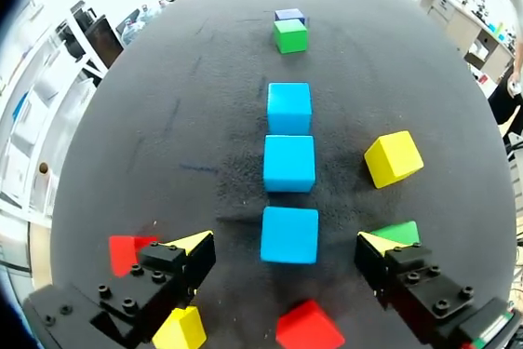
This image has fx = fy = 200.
<question>To move the yellow cube at pixel <392, 158> onto the spot of the blue cube at pixel <290, 229> by the shortest path, which way does it go in the image, left or right?</question>
<answer>left</answer>
<question>Leaving out the nearer of the blue cube at pixel <290, 229> and the green cube at pixel <290, 33> to the camera, is the green cube at pixel <290, 33> the one left?</question>
<answer>yes</answer>
<question>With x increasing toward the image's left edge, which of the yellow cube at pixel <392, 158> or the red cube at pixel <303, 327> has the smaller x?</question>
<answer>the yellow cube</answer>
<question>Would the camera flash's light be weaker by the time it reached the green cube at pixel <290, 33> than at the blue cube at pixel <290, 229>?</question>
<answer>yes</answer>
